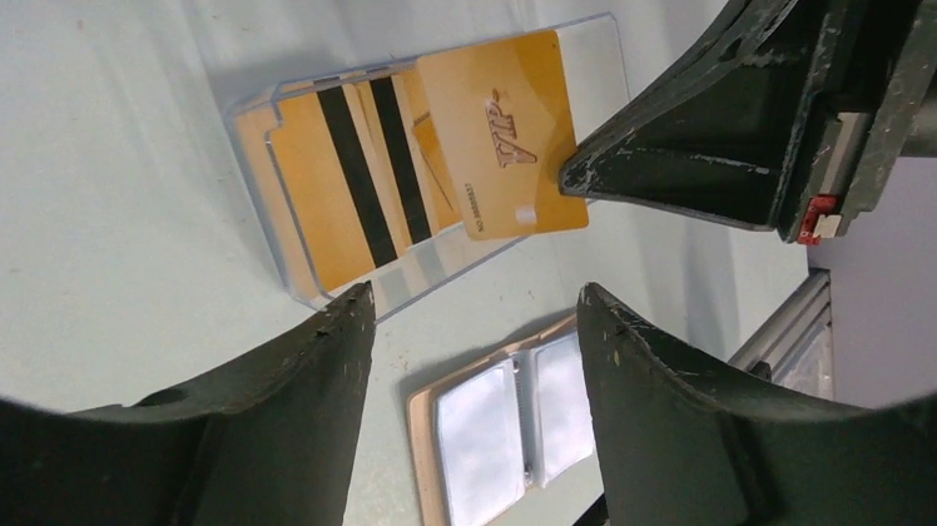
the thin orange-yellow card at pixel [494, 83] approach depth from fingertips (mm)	90
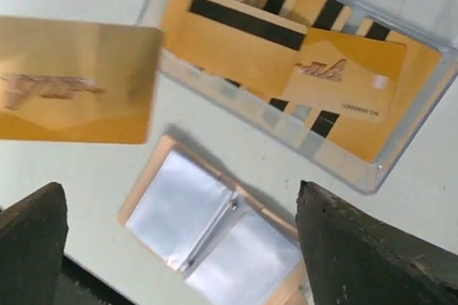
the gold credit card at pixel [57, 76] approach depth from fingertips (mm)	29
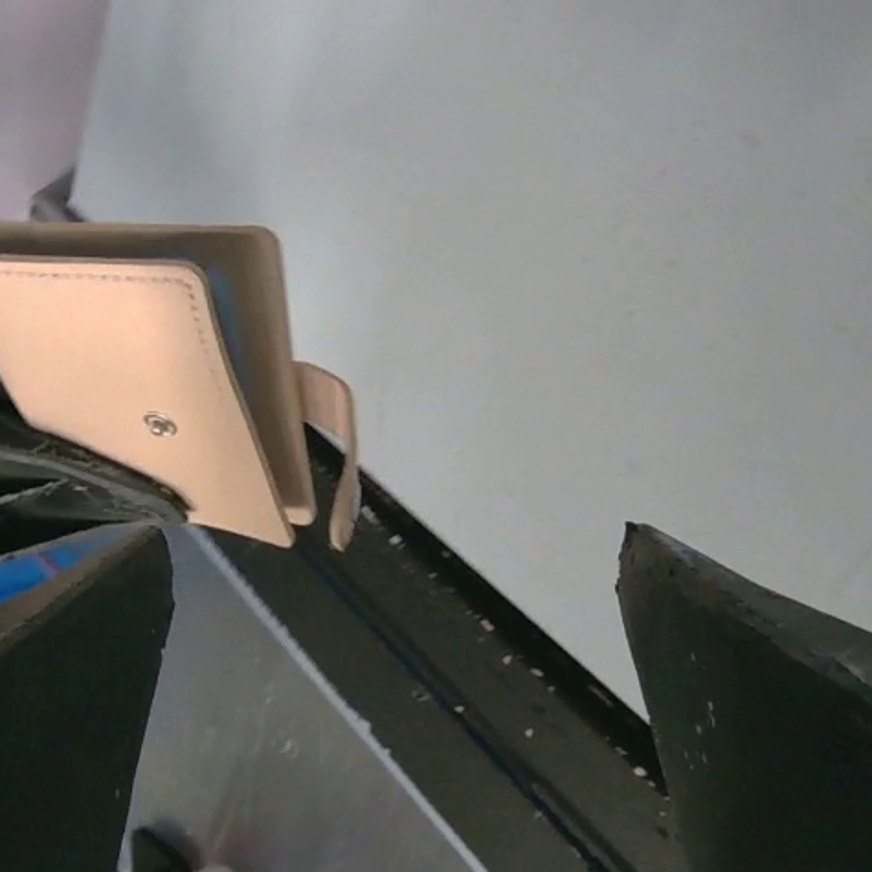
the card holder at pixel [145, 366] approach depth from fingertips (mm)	56
